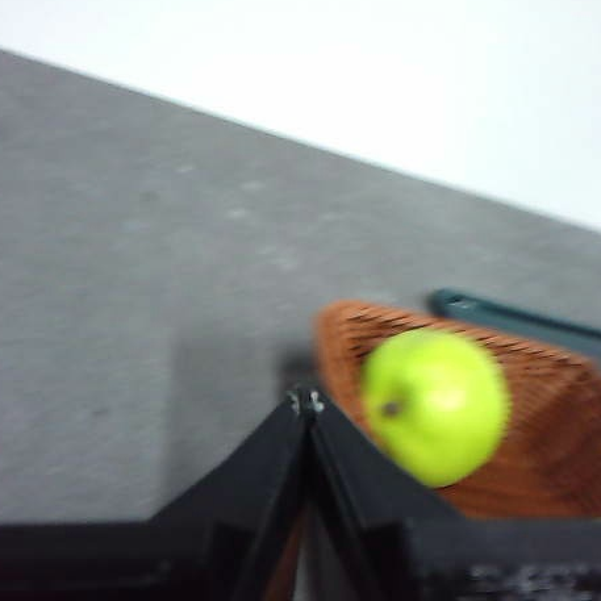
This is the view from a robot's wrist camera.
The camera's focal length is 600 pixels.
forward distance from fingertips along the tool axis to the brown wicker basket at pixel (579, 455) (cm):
17.6
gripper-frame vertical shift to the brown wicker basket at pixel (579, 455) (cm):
down by 14.2
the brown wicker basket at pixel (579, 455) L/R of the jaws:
right
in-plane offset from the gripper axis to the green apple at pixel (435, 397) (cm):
right by 5.6, down by 6.5
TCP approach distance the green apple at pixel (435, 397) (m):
0.111
